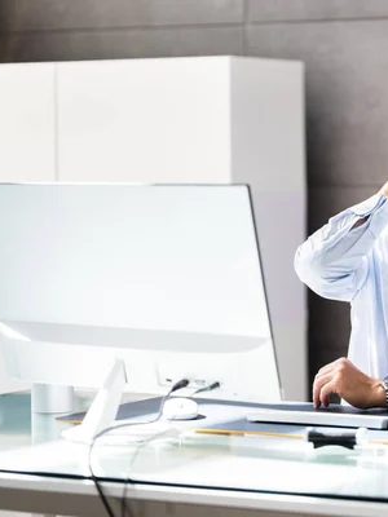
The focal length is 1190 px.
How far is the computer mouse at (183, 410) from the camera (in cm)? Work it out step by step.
Edge pixels: (163, 409), (198, 409)
True size ~ 7.7 cm
Size in pixels = 198 - 163 = 35 px
Distance from the camera = focal length * true size / size in pixels = 1190 * 7.7 / 35 = 261.8 cm
